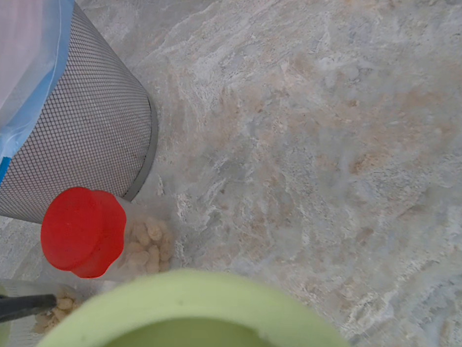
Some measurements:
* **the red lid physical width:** 7.1 centimetres
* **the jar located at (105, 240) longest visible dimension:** 13.3 centimetres
